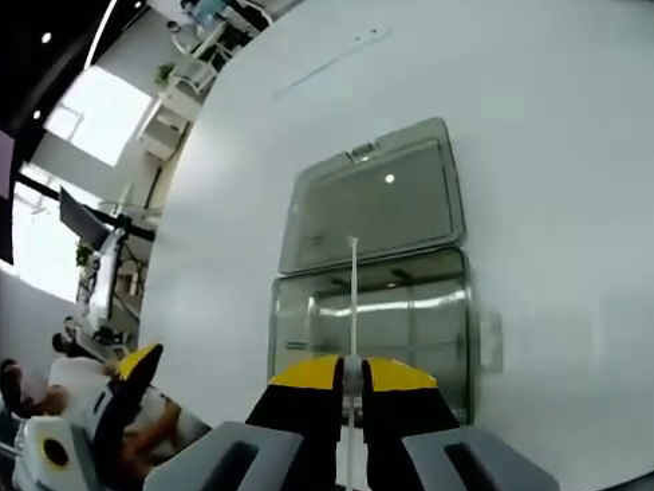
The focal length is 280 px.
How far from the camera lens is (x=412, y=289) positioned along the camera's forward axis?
0.211 m

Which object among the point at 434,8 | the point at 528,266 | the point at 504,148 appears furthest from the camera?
the point at 434,8

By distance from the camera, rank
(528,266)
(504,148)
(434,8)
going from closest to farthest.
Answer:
(528,266) < (504,148) < (434,8)

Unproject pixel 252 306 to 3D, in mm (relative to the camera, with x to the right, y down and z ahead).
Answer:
(-91, 74, 331)

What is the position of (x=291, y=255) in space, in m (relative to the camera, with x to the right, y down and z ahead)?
(-0.033, 0.009, 0.263)

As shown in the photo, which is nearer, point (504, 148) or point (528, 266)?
point (528, 266)

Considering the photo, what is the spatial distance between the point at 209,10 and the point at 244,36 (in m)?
0.728

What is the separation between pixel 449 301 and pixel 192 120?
13.601 ft

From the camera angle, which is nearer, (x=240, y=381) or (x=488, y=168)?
(x=488, y=168)

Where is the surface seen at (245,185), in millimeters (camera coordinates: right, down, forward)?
(-131, -94, 434)

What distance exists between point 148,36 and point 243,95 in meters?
5.746

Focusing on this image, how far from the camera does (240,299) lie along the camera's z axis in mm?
350

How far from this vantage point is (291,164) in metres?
0.370

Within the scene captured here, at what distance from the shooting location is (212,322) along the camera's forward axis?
0.382m

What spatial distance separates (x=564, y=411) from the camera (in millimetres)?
110

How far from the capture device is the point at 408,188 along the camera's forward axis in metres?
0.210

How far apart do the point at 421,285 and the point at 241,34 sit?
14.236ft

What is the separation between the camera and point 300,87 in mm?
438

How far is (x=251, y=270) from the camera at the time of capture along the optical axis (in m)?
0.353

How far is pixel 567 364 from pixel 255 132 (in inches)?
21.44

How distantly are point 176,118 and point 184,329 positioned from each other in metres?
4.432

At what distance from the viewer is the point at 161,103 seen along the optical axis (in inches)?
131.84

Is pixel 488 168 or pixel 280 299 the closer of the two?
pixel 488 168
